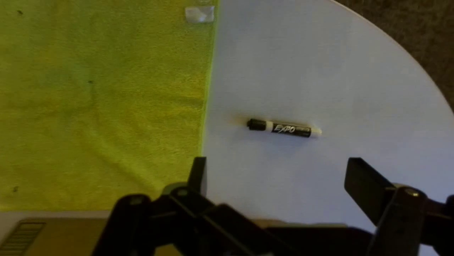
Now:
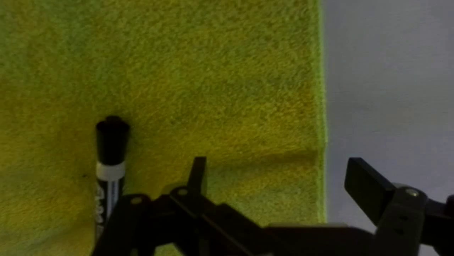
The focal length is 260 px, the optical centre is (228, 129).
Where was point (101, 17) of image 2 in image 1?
[139, 22]
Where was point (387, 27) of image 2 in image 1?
[245, 63]
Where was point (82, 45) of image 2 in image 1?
[126, 30]
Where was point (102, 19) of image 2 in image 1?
[139, 23]
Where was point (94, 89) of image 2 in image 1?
[123, 49]
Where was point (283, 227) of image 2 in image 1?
on the gripper
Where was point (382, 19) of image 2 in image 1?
[243, 60]
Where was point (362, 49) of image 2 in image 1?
[235, 69]
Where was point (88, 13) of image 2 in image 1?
[134, 19]
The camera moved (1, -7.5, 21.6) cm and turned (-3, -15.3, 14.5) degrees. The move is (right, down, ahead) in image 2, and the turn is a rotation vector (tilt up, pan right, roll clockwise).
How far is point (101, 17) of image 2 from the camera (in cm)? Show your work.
Match in image 1: (139, 22)
Lens distortion: small
Corrected for the turn = (139, 22) rotated by (3, 15.3, -14.5) degrees = (186, 30)
Parallax in x = 186 - 101 = 85 px
Pixels from centre = 186 - 228 = -42 px
Depth = (focal length * move right - pixels from centre * move ahead) / parallax = (260 * 1 - (-42) * 21.6) / 85 = (260 - (-907.2)) / 85 = 1167.2 / 85 = 13.7 cm
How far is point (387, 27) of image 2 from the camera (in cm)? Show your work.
Match in image 1: (245, 63)
Lens distortion: small
Corrected for the turn = (245, 63) rotated by (3, 15.3, -14.5) degrees = (297, 34)
Parallax in x = 297 - 387 = -90 px
Pixels from centre = 297 - 228 = 69 px
Depth = (focal length * move right - pixels from centre * move ahead) / parallax = (260 * 1 - 69 * 21.6) / (-90) = (260 - 1490.4) / (-90) = -1230.4 / (-90) = 13.7 cm
